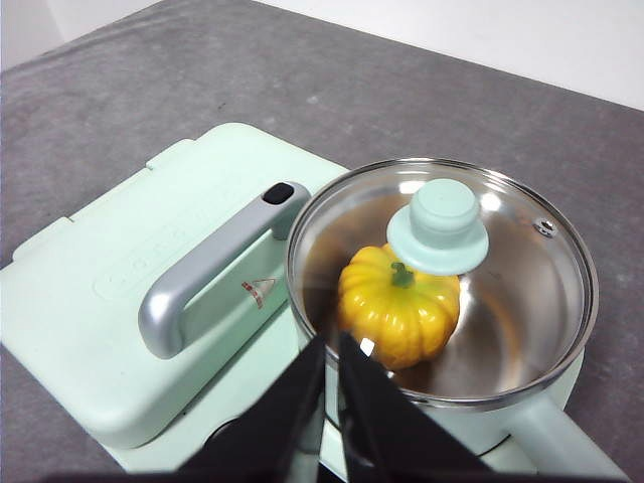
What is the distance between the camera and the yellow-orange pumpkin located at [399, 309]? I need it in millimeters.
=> The depth is 269 millimeters.
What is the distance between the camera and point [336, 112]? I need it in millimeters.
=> The depth is 589 millimeters.
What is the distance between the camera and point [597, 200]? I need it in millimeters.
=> The depth is 466 millimeters.
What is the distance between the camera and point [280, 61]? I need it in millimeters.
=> The depth is 680 millimeters.
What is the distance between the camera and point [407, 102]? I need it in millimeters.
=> The depth is 599 millimeters.
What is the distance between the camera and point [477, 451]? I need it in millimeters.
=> The depth is 246 millimeters.
